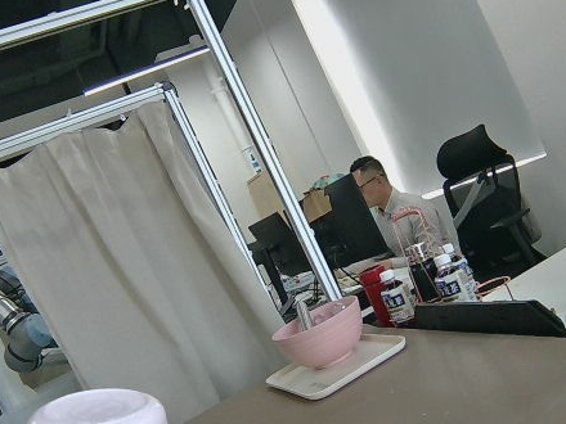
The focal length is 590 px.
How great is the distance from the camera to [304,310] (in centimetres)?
122.0

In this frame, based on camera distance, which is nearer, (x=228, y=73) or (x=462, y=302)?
(x=462, y=302)

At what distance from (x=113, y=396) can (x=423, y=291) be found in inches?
36.31

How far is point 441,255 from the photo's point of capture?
3.707 ft

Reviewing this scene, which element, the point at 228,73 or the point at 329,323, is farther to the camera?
the point at 228,73

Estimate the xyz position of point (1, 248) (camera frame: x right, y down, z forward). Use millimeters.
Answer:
(-787, 104, 1697)

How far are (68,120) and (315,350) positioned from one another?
1.130m

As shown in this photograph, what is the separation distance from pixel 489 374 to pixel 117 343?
118.8 centimetres

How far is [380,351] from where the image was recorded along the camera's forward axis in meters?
1.088

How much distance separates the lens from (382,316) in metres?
1.260

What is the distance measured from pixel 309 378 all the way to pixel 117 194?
93.4 cm

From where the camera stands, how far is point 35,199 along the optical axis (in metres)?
1.761

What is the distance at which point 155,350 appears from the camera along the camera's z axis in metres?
1.711

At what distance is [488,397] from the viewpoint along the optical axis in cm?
71.0

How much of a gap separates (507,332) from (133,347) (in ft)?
3.712

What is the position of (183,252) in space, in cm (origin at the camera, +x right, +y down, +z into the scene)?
(-30.0, 12.3, 180.4)

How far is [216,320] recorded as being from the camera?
1776 mm

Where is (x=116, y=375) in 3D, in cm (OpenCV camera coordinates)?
(-46.4, 45.7, 165.2)

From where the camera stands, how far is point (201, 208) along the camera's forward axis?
5.845 feet

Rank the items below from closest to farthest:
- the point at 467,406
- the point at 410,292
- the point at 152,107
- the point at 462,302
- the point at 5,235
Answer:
1. the point at 467,406
2. the point at 462,302
3. the point at 410,292
4. the point at 5,235
5. the point at 152,107

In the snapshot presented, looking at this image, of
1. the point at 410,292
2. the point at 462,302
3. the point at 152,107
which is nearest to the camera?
the point at 462,302

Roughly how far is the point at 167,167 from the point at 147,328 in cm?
48.2

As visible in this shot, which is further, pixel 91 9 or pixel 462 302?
pixel 91 9
